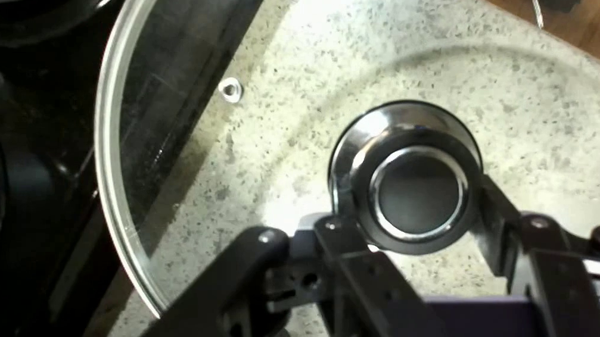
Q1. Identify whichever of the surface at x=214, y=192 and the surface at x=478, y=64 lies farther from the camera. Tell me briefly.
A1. The surface at x=214, y=192 is the farther one.

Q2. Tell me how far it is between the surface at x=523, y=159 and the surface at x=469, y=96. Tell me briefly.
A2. ~2.1 inches

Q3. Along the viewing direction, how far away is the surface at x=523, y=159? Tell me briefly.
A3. Looks like 10.6 inches.

